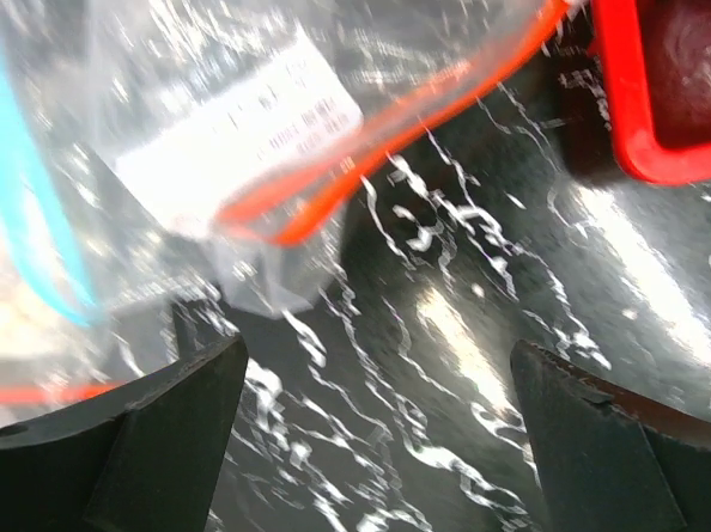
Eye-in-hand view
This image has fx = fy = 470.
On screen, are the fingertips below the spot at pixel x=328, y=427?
No.
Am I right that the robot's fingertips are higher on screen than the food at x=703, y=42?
No.
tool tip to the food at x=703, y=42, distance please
I estimate 18.1 centimetres.
